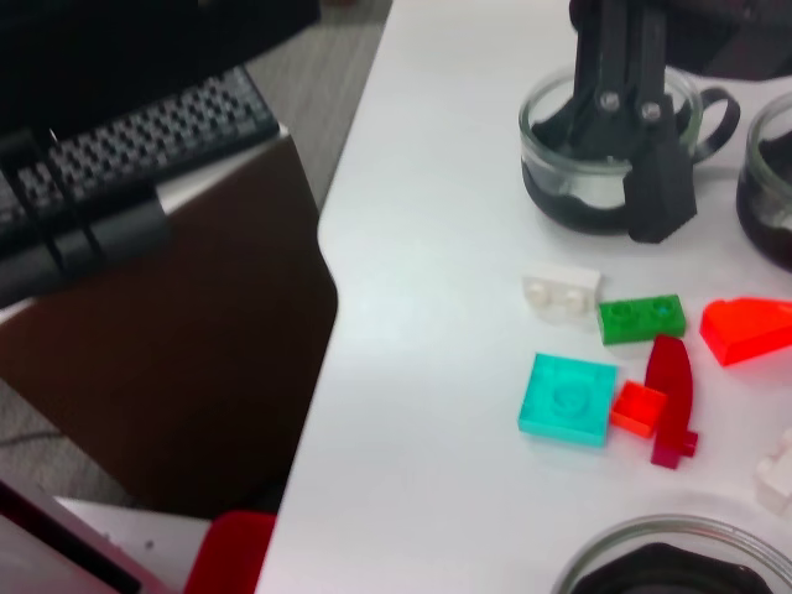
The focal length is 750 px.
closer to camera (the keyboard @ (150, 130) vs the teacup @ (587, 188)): teacup
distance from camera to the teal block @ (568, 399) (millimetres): 282
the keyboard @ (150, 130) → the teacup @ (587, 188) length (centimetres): 56
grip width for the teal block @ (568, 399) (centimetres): 3
